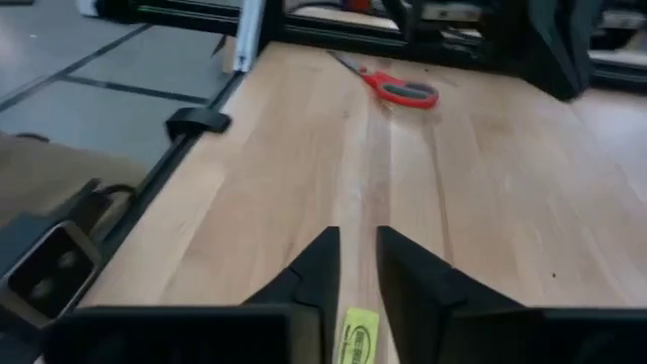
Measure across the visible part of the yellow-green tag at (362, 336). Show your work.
Real size: about 2.0 cm
Opposite edges: (343, 335), (377, 338)
Size in the image = sqrt((377 - 343)^2 + (338 - 335)^2) = 34 px
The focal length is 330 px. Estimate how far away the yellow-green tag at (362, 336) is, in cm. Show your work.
Distance from the camera = focal length * real size / size in the image = 330 * 2.0 / 34 = 19.4 cm
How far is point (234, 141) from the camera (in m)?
0.315
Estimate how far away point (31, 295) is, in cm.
16.2
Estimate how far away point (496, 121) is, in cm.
38.3
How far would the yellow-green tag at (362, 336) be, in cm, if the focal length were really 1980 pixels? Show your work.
Distance from the camera = focal length * real size / size in the image = 1980 * 2.0 / 34 = 116.5 cm
